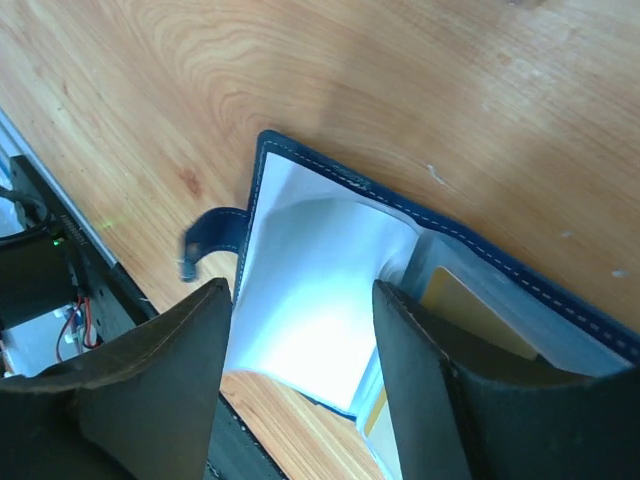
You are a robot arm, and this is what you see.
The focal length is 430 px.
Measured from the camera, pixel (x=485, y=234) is 5 in away.
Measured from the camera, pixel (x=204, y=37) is 7 in away.
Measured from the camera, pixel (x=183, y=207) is 9 in away.
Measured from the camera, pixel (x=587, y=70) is 4 in away.
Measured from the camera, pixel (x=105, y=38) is 8 in away.
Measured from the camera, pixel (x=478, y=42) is 4 in away.
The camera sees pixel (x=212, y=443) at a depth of 11 in.
